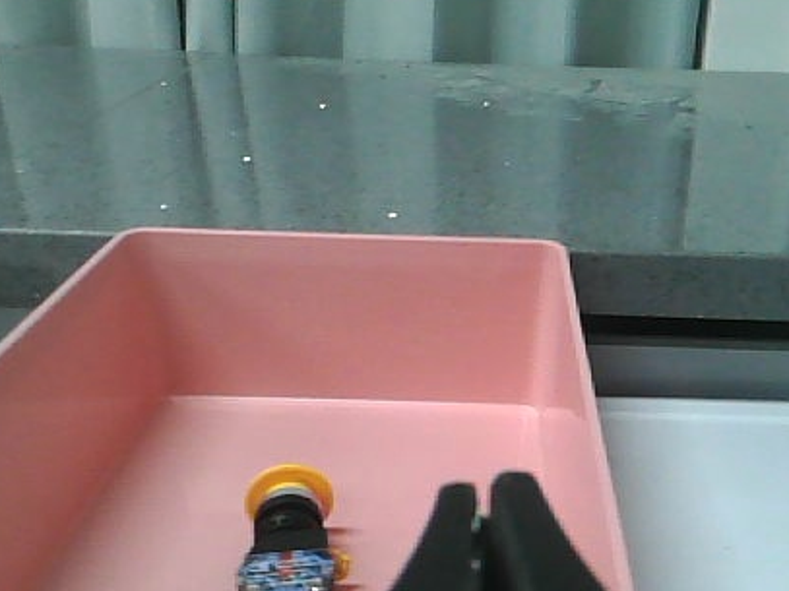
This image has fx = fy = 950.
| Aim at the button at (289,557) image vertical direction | Down |
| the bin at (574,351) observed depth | 16.2in |
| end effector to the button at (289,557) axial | 8.7in |
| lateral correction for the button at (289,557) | Left |
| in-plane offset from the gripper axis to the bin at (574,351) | Right by 1.4in / down by 3.9in |
